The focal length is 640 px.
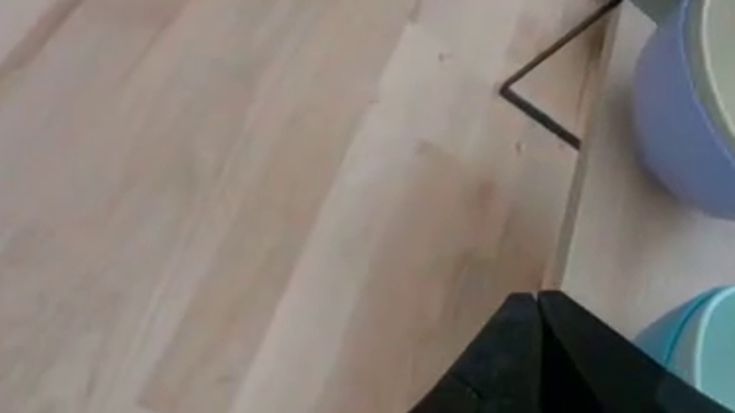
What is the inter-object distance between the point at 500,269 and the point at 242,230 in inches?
7.86

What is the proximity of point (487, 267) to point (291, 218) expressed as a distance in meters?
0.156

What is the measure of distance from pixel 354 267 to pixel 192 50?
18.0 cm

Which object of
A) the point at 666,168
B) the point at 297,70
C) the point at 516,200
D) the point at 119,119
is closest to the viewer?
the point at 666,168

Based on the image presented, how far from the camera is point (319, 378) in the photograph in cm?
40.6

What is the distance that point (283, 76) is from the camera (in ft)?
1.538

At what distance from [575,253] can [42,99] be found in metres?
0.314

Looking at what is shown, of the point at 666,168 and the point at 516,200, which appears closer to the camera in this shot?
the point at 666,168

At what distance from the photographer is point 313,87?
476 millimetres

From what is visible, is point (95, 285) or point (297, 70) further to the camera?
point (297, 70)

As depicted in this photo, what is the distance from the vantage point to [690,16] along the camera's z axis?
0.311 metres

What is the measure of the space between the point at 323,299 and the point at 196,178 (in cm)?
10.9

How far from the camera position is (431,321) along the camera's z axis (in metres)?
0.452

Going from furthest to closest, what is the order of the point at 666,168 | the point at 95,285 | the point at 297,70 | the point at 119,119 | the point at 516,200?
the point at 516,200 → the point at 297,70 → the point at 119,119 → the point at 95,285 → the point at 666,168

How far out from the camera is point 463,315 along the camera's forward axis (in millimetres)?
464

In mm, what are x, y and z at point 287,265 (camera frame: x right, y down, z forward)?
(-49, 38, 423)

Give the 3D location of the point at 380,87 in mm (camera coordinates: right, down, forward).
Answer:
(12, -92, 503)

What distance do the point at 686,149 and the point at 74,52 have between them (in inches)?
14.19

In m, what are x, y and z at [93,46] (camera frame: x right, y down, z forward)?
(-0.164, -0.098, 0.419)

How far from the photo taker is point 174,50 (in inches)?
17.38

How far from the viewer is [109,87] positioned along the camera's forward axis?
41.6 cm

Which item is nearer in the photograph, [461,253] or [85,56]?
[85,56]

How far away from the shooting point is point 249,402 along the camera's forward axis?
385mm
